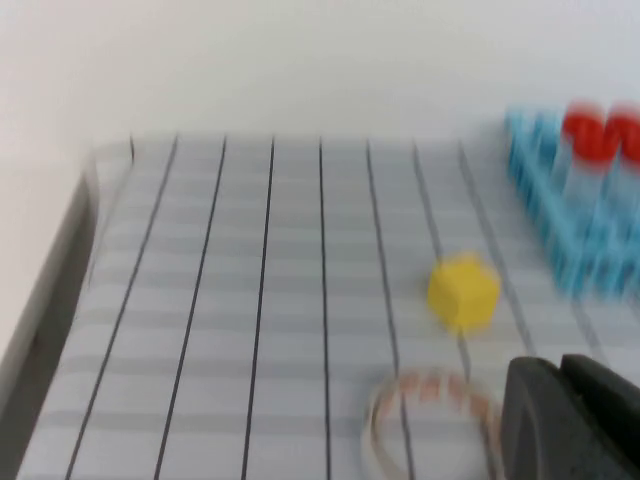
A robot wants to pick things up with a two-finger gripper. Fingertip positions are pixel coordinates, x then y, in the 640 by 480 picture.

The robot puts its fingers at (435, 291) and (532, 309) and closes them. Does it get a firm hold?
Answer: No

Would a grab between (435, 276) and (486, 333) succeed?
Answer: Yes

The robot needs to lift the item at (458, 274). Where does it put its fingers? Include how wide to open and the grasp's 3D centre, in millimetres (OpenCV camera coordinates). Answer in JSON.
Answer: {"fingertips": [[410, 296], [507, 312]], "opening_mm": 77, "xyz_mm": [108, 46, 483]}

